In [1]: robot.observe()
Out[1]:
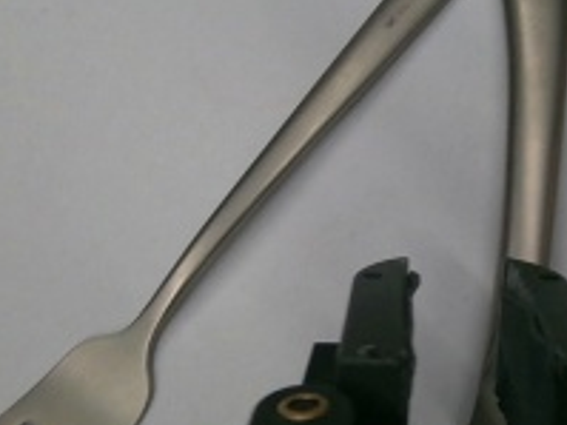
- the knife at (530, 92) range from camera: 5.6 in
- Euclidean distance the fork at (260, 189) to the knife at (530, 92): 2.7 in
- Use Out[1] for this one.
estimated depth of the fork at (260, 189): 5.8 in
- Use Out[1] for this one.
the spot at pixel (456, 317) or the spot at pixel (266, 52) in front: the spot at pixel (456, 317)
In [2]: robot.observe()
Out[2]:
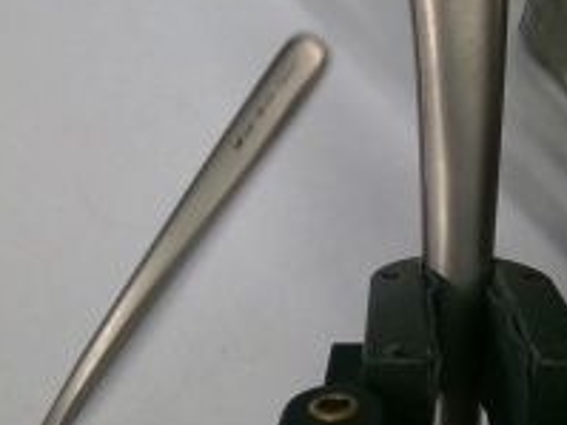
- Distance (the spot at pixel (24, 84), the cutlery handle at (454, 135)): 5.9 in
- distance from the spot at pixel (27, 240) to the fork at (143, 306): 1.6 in
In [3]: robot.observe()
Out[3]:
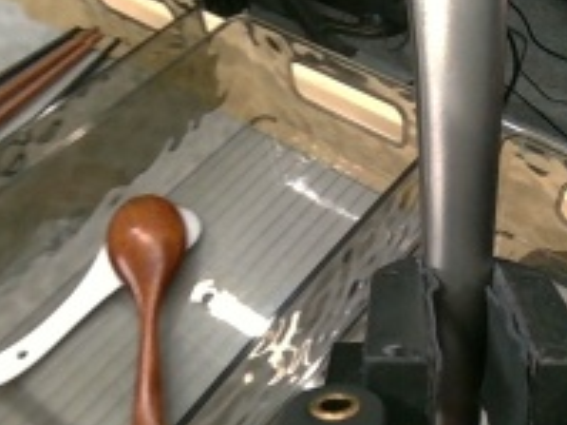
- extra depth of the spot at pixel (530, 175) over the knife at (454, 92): 8.5 in
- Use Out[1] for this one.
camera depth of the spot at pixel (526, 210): 5.2 in
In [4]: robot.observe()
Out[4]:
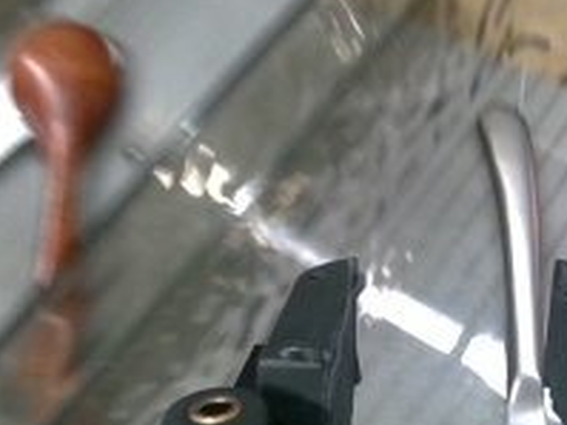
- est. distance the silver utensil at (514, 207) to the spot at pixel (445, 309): 1.8 in
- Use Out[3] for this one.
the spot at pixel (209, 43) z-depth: 15.4 in
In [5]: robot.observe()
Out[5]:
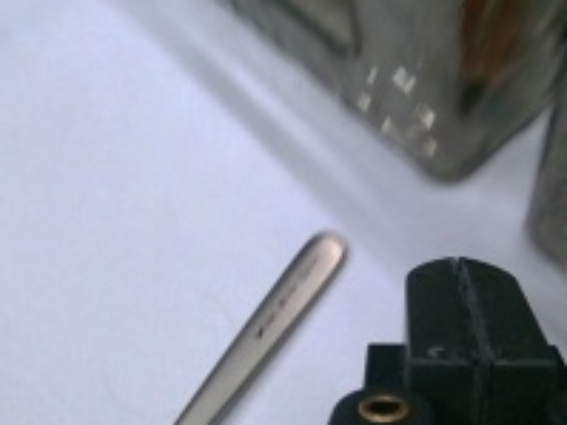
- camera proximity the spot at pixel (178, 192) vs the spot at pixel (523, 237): the spot at pixel (523, 237)
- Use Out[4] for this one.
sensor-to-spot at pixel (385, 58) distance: 9.1 in
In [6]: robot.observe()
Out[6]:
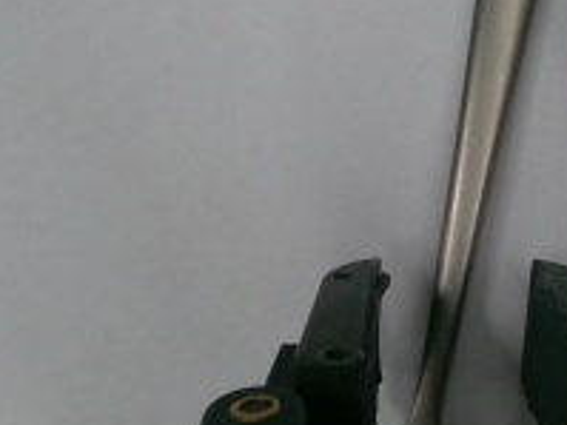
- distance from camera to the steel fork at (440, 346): 4.2 in
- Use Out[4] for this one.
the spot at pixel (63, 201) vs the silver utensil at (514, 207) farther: the spot at pixel (63, 201)
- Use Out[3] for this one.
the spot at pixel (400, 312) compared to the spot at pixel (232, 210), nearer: the spot at pixel (400, 312)
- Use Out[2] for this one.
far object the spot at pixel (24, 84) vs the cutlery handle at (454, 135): the spot at pixel (24, 84)
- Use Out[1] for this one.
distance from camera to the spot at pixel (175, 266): 5.7 in
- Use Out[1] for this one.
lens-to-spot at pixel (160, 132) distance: 6.3 in
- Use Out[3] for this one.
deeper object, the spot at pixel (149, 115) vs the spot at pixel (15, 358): the spot at pixel (149, 115)
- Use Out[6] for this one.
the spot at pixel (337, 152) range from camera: 4.6 in
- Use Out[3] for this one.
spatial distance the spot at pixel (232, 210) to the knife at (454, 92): 12.1 in
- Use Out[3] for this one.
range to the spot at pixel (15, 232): 13.9 in
